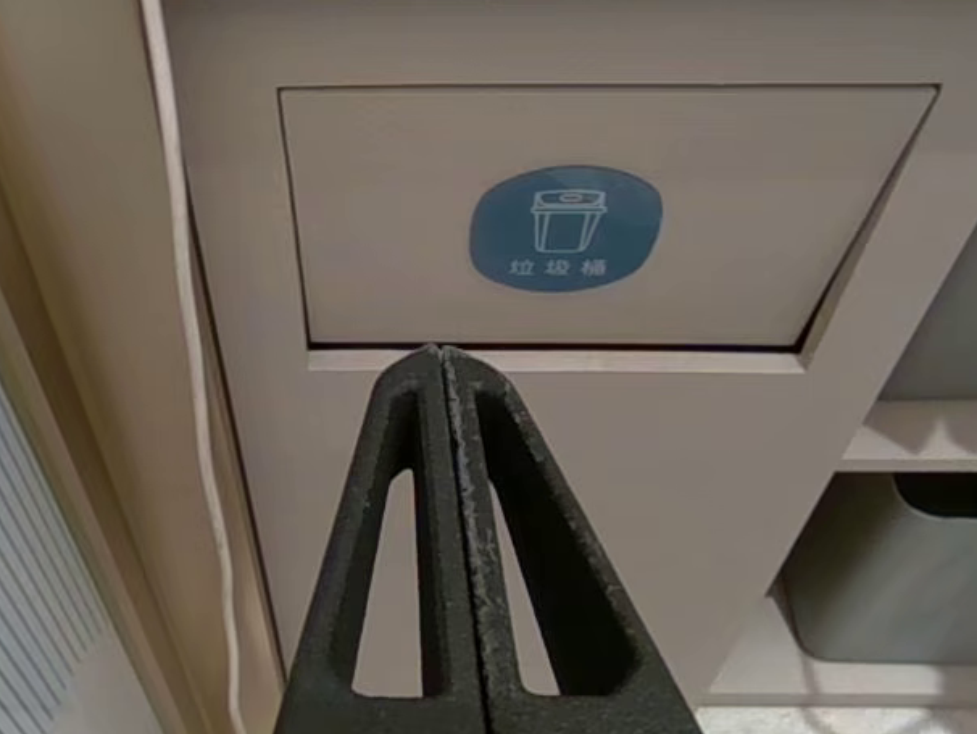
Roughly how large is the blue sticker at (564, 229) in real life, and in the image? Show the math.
Real size ~ 10.0 cm
Endpoints: (471, 229), (658, 229)
Apparent size = 658 - 471 = 187 px
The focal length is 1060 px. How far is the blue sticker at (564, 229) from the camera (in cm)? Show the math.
Distance = focal length * real size / apparent size = 1060 * 10.0 / 187 = 56.7 cm
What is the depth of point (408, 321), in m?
0.636
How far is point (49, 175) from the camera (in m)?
0.462
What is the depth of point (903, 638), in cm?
101.3
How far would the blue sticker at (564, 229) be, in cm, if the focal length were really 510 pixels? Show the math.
Distance = focal length * real size / apparent size = 510 * 10.0 / 187 = 27.3 cm
